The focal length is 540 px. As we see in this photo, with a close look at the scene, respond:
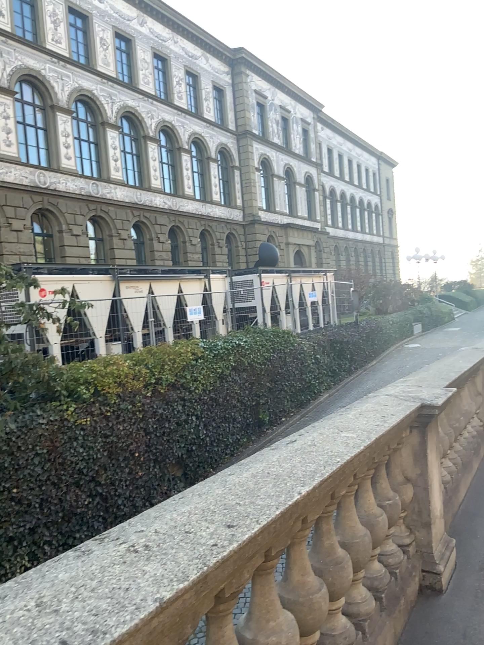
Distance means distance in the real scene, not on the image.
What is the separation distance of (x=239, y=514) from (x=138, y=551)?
307mm

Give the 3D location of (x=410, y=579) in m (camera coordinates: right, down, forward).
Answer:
(0.84, 1.31, 2.66)

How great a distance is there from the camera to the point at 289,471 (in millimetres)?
1649

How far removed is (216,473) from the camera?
1619 mm

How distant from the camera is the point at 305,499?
5.06 ft

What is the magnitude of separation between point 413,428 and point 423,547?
68 centimetres

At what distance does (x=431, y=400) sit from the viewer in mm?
2898

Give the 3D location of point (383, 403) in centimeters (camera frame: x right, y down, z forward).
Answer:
(72, 44, 271)

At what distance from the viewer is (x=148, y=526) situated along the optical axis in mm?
1234

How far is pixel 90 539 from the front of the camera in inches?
45.4

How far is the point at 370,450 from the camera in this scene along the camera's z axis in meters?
2.49

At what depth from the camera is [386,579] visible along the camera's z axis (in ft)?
8.13

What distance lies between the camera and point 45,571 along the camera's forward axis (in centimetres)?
102

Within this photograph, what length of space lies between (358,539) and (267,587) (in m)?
0.78

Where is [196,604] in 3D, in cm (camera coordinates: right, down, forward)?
(-10, 63, 116)
